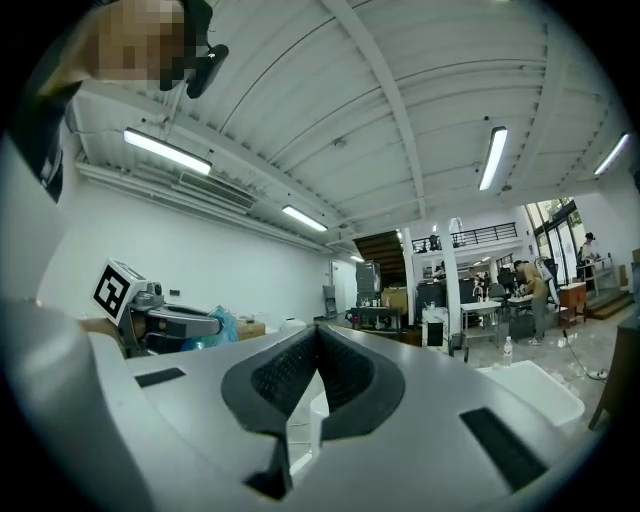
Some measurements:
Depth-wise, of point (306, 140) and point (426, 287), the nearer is point (306, 140).
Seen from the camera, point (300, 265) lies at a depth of four hundred thirty-two centimetres.
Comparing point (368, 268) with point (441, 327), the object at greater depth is point (368, 268).
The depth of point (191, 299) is two hundred ten centimetres.
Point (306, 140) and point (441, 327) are three hundred forty-four centimetres apart.
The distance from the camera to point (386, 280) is four hundred seventy-five centimetres.
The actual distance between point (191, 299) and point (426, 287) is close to four hundred sixty centimetres.
